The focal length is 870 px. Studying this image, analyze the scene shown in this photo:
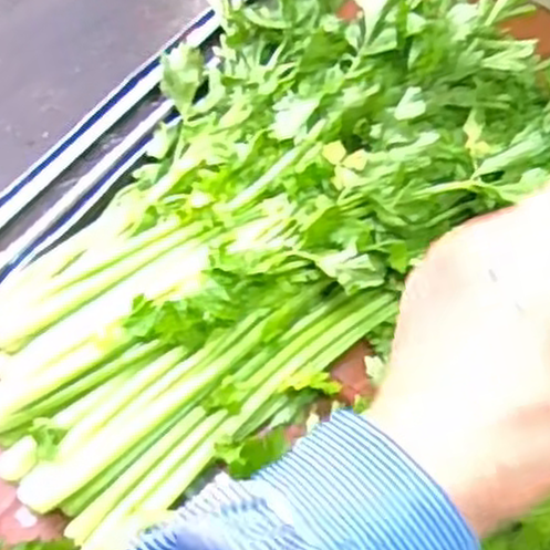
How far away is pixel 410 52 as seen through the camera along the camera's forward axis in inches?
29.55

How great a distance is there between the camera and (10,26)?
4.171 ft

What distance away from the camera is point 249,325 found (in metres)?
0.730

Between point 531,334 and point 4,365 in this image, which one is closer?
point 531,334

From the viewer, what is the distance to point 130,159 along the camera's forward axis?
85.4 cm

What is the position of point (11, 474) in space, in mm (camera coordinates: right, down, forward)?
(-204, 154, 678)

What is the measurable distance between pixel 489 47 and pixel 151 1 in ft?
1.822

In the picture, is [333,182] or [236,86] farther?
[236,86]

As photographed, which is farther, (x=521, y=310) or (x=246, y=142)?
(x=246, y=142)

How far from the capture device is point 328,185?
0.736 meters

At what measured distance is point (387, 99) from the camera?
0.784 m

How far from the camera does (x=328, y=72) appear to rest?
33.39 inches

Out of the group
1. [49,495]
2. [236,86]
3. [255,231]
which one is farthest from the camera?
[236,86]

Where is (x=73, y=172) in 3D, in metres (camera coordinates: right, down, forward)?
(-0.198, -0.102, 0.863)

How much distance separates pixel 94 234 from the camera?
80.1 centimetres

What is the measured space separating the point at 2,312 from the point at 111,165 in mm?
183

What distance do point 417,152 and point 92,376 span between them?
1.066 ft

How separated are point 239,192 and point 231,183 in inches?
0.42

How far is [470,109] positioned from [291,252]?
214 mm

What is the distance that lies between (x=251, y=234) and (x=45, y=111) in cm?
48.2

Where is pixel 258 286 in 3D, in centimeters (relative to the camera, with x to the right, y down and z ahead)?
(-1.4, 0.9, 74.2)

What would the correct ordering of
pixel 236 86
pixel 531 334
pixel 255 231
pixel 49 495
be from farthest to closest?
pixel 236 86 → pixel 255 231 → pixel 49 495 → pixel 531 334

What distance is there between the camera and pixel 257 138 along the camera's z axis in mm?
808
